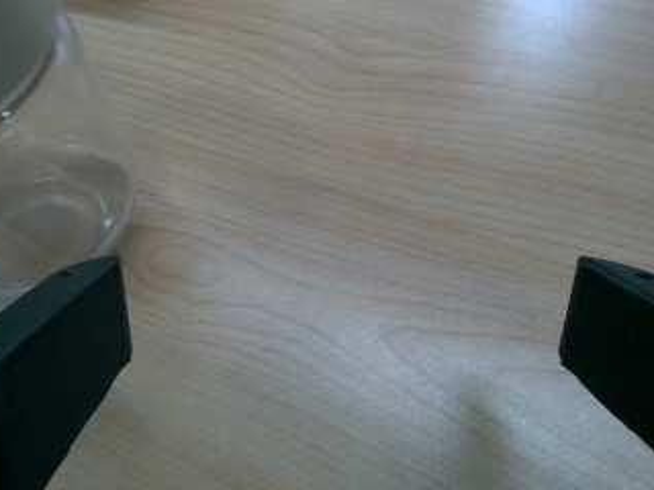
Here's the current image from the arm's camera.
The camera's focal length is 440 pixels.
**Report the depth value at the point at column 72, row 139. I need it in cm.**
16.8

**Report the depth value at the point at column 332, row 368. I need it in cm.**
12.3

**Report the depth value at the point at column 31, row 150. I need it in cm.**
16.6

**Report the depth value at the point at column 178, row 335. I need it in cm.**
12.7

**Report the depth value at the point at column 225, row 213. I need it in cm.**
15.0

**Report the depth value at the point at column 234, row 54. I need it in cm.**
19.6

